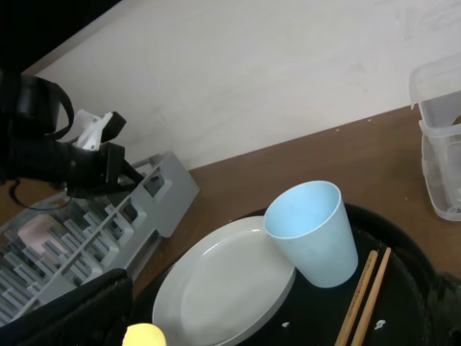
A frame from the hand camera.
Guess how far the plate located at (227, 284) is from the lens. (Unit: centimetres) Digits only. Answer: 37.3
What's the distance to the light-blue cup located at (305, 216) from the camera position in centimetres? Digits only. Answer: 32.6
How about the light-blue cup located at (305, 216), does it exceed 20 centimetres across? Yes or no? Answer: no
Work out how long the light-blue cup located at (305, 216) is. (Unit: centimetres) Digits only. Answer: 10.2
